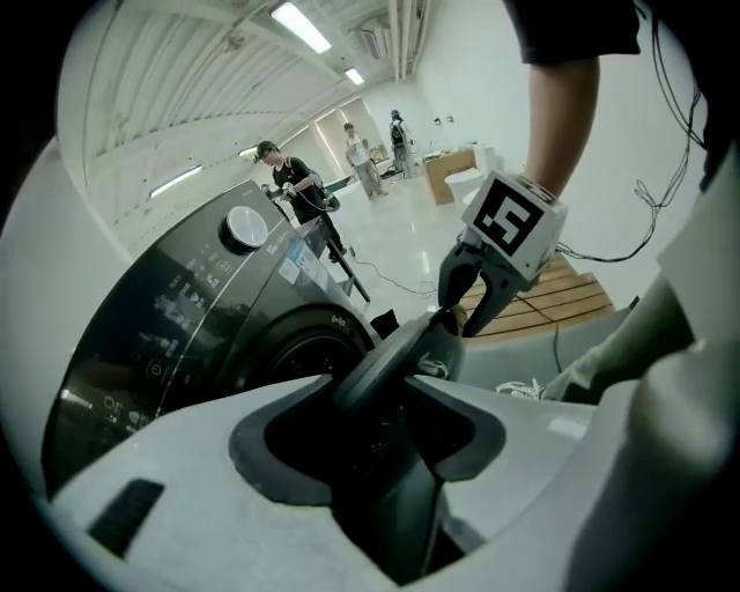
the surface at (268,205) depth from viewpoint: 0.26 m.
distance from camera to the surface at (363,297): 1.60 m.
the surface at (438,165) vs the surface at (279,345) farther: The surface at (438,165).
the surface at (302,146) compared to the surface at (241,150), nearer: The surface at (241,150).
